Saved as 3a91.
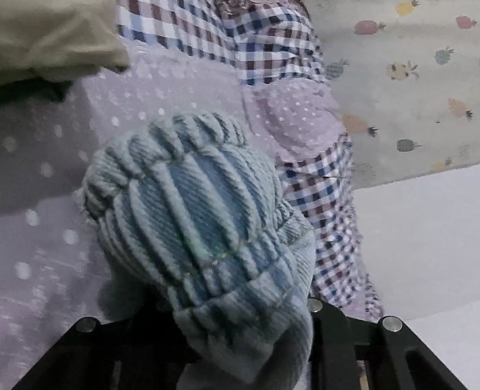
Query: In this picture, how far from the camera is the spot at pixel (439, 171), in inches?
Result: 41.1 in
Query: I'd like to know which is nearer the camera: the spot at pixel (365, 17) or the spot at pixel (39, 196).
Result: the spot at pixel (39, 196)
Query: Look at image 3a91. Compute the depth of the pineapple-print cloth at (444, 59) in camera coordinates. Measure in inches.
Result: 32.9 in
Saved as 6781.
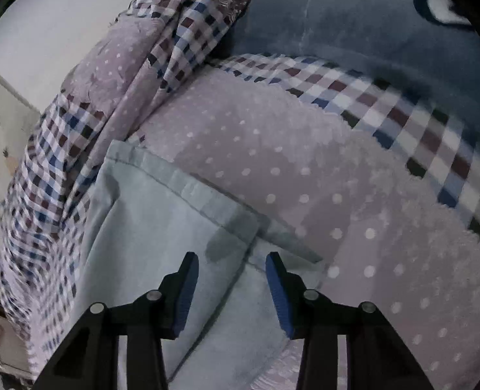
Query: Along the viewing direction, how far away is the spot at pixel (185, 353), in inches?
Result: 5.4 in
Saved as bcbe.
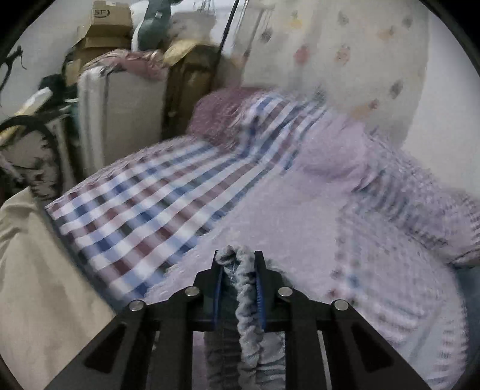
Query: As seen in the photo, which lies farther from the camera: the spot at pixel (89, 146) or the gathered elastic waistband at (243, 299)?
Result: the spot at pixel (89, 146)
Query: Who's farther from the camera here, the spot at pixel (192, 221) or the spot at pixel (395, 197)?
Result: the spot at pixel (395, 197)
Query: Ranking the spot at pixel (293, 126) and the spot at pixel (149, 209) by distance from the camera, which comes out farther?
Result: the spot at pixel (293, 126)
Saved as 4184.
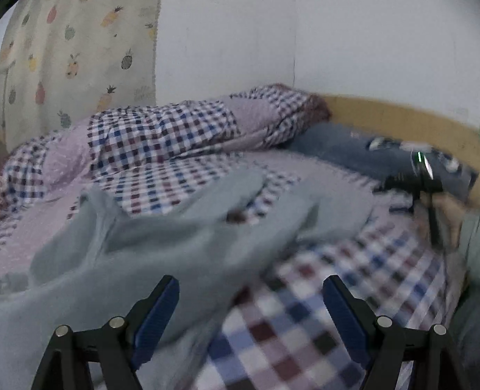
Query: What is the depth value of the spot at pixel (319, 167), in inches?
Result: 33.7 in
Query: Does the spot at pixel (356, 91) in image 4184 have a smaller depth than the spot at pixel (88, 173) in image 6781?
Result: no
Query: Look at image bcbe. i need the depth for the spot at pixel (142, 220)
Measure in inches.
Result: 11.2 in
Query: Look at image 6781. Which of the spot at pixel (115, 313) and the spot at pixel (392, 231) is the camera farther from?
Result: the spot at pixel (392, 231)
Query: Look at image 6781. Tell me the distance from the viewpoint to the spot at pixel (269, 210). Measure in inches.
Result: 8.3 in
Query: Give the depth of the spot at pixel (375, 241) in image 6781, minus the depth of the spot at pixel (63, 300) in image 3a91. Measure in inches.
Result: 1.7 in
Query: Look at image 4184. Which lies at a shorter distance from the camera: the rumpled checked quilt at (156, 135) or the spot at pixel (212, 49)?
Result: the rumpled checked quilt at (156, 135)
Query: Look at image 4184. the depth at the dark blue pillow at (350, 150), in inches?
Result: 34.2 in
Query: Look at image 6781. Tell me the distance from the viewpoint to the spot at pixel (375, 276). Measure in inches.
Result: 5.6 in
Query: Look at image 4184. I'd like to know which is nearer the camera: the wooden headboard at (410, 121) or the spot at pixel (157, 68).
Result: the wooden headboard at (410, 121)
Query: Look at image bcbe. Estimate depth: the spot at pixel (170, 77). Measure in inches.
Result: 28.8 in
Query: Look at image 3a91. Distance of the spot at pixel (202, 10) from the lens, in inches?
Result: 16.4 in
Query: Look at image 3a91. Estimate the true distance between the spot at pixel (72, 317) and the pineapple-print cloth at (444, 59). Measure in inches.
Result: 57.1 in
